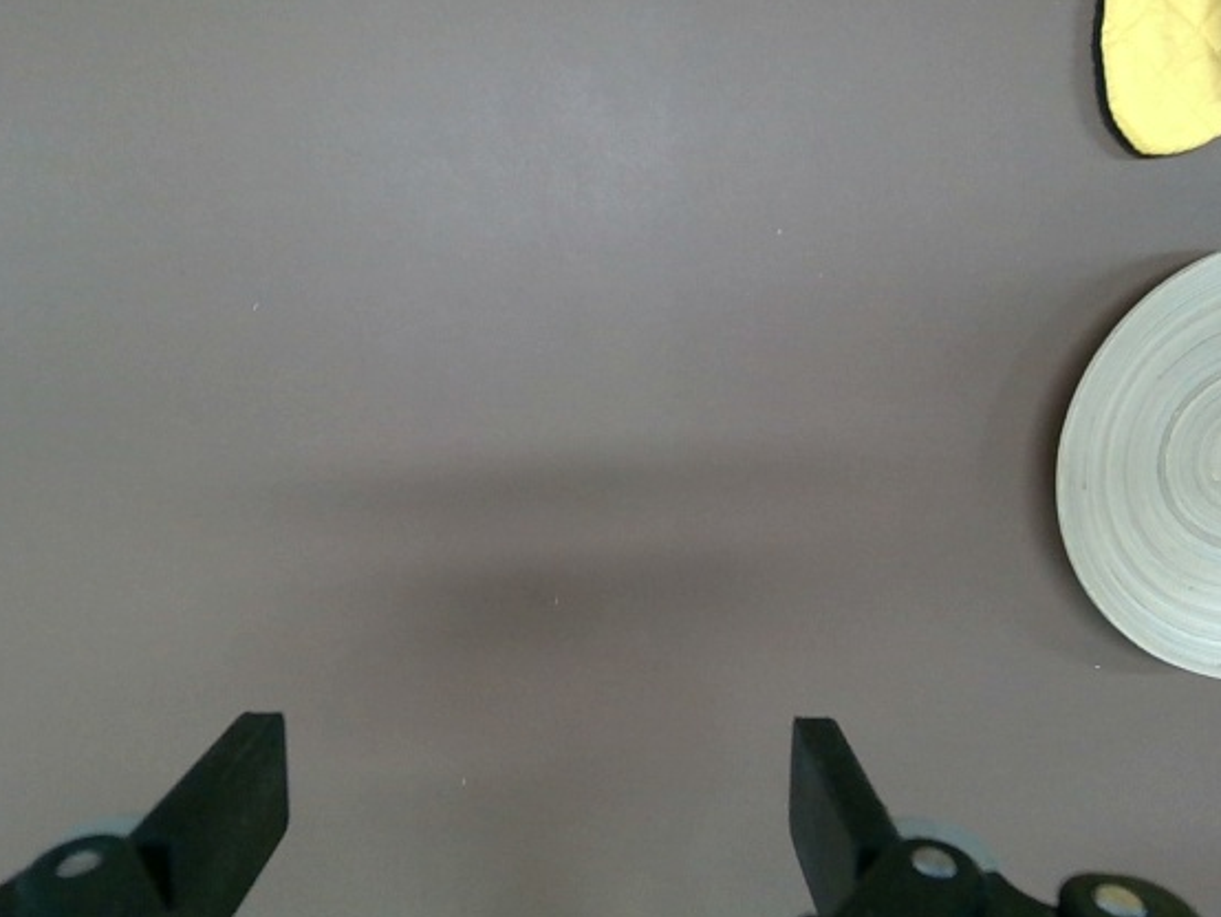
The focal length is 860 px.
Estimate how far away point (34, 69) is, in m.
0.53
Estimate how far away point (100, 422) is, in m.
0.56
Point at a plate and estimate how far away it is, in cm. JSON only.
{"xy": [1175, 466], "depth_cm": 56.9}
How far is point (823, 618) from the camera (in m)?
0.59
